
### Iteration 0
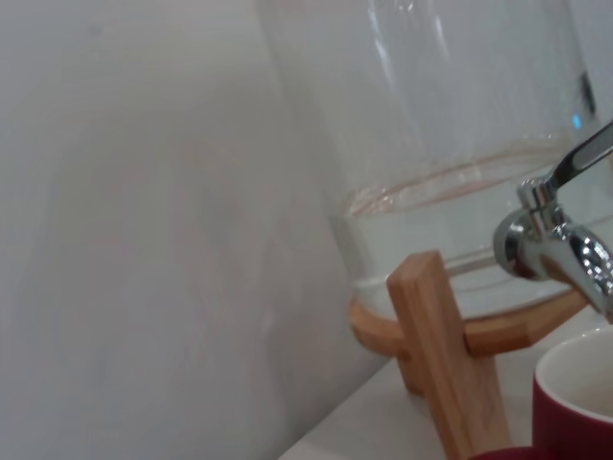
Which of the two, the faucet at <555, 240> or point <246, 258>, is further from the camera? Point <246, 258> is farther.
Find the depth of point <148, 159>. It's 0.366 m away.

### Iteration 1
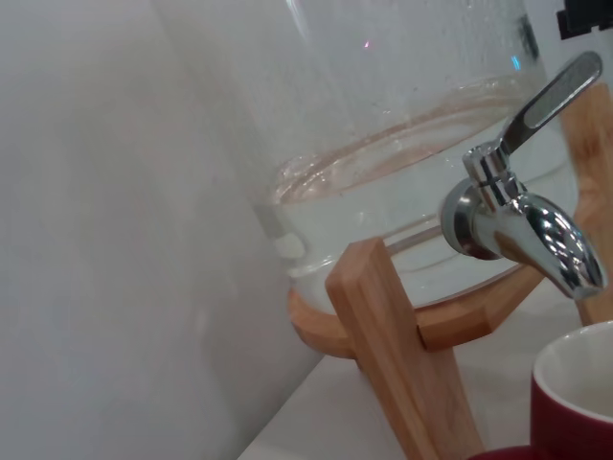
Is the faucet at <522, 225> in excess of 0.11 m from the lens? Yes
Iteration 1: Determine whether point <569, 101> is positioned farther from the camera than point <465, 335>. No
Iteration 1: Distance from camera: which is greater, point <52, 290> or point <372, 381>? Point <52, 290> sits farther back.
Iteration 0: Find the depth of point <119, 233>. Roughly 0.349 m.
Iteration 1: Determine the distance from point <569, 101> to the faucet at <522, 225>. Roughly 0.044 m.
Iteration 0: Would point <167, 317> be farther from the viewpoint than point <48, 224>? Yes
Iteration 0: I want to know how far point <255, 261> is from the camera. Roughly 0.421 m from the viewpoint.
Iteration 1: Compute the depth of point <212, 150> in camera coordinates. Roughly 0.404 m.
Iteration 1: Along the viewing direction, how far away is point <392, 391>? I'd say 0.214 m.
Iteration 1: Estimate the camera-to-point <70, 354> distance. 0.315 m, roughly.
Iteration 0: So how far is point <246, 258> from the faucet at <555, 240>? ~0.231 m
